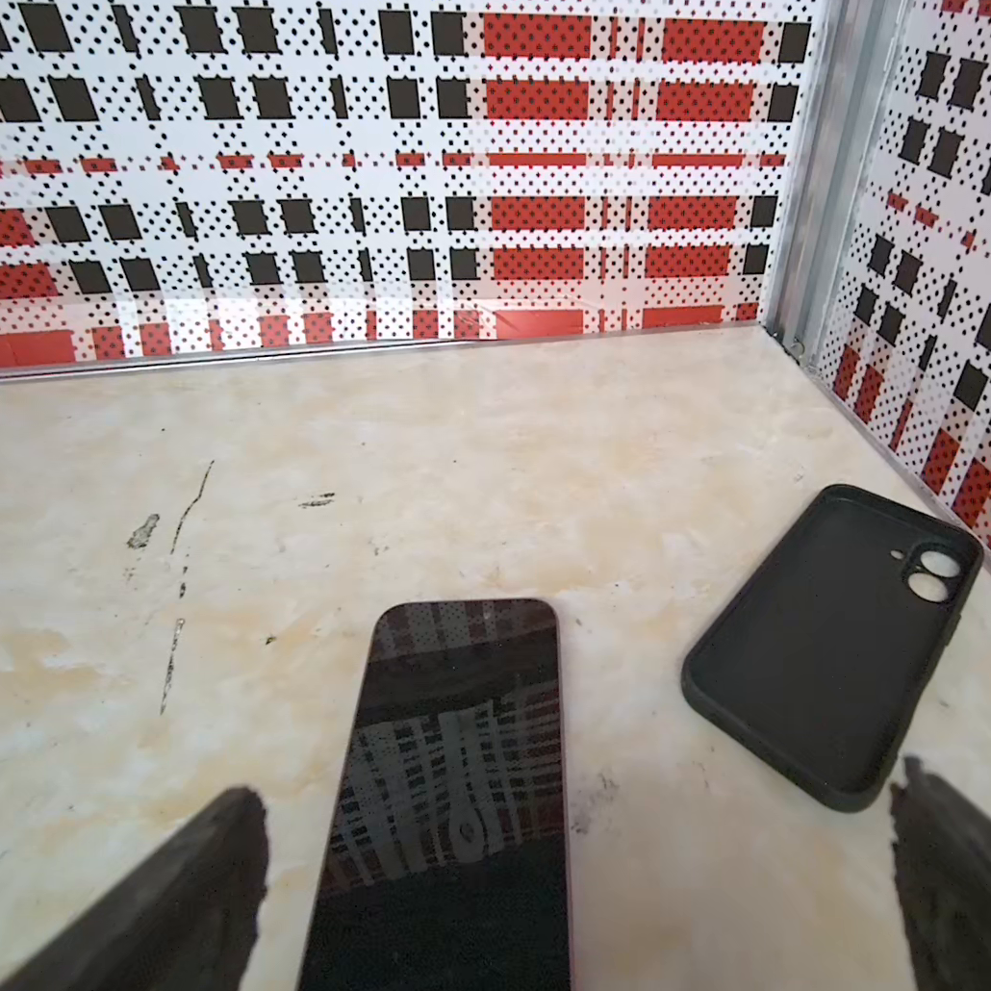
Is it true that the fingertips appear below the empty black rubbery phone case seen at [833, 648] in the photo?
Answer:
Yes.
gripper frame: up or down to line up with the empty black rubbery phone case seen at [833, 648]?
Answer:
Move down.
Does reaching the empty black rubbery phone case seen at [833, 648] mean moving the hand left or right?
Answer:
Looks like right.
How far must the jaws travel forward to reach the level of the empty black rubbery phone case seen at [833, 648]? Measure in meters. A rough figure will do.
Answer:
That'd be 0.13 meters.
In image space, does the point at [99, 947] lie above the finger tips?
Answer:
No.
